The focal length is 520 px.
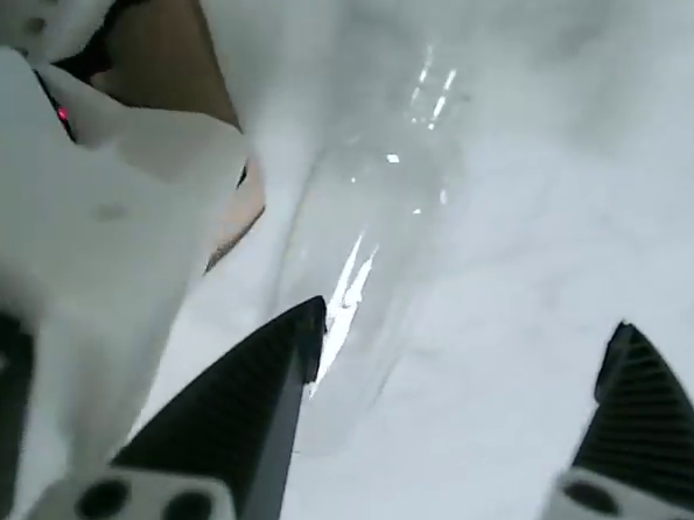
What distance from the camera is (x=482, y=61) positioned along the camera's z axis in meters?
0.145

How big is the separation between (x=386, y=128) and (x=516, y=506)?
0.150 m

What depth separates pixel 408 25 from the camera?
0.145 metres

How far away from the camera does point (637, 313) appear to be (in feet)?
0.543

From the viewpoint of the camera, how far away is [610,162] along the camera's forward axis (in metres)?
0.148

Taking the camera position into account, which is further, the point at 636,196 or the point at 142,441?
the point at 636,196

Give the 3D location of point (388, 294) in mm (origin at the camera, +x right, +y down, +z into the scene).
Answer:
(14, 12, 178)

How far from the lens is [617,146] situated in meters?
0.146

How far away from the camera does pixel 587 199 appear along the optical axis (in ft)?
0.501

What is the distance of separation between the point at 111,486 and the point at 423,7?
13.2 centimetres

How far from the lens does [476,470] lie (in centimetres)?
19.5

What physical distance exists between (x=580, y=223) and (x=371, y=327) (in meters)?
0.076

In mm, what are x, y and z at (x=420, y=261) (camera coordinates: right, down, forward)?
(24, 1, 172)

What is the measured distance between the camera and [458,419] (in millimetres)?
188

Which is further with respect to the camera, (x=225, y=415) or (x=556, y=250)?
(x=556, y=250)

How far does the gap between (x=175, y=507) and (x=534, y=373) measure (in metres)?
0.135

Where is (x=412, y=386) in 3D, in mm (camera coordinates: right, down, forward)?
(23, 45, 188)

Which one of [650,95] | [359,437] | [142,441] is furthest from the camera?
[359,437]

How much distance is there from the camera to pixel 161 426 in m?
0.092

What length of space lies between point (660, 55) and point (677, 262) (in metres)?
0.061

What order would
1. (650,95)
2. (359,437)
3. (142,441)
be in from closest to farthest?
(142,441), (650,95), (359,437)

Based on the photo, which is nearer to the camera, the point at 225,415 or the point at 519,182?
the point at 225,415

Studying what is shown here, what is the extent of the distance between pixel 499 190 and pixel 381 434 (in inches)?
3.98
